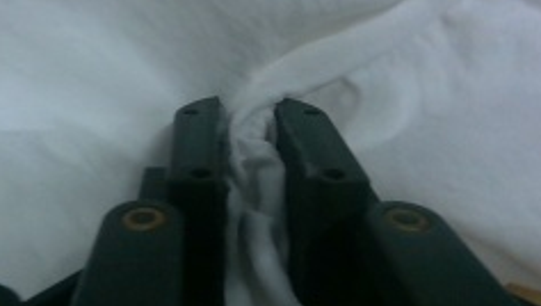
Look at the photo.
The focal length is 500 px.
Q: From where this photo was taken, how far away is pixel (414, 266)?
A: Around 3 in.
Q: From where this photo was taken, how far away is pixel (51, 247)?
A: Around 5 in.
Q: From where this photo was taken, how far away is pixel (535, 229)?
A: Around 5 in.
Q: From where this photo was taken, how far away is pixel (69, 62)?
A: Around 5 in.
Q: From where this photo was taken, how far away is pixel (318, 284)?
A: Around 4 in.
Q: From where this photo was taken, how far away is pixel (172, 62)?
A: Around 6 in.
